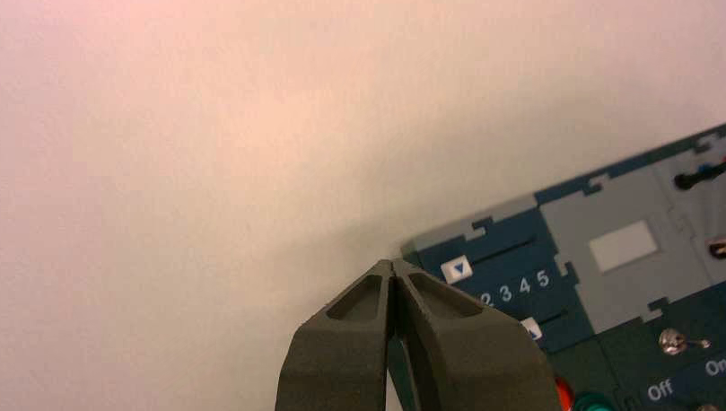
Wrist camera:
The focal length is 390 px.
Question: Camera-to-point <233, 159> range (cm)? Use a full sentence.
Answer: As far as I can tell, point <233, 159> is 37.9 cm from the camera.

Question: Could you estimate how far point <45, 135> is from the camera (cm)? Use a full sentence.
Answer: The distance from the camera to point <45, 135> is 38.0 cm.

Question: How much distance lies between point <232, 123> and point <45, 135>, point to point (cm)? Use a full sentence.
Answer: The real-world distance between point <232, 123> and point <45, 135> is approximately 18.3 cm.

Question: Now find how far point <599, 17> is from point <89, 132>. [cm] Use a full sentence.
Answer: The straight-line distance between point <89, 132> and point <599, 17> is 54.7 cm.

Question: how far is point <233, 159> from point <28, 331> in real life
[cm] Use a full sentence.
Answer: As the crow flies, point <28, 331> to point <233, 159> is 23.5 cm.

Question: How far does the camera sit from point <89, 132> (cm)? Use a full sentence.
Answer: Point <89, 132> lies at roughly 38.2 cm from the camera.

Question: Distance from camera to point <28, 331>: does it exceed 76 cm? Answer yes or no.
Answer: No.

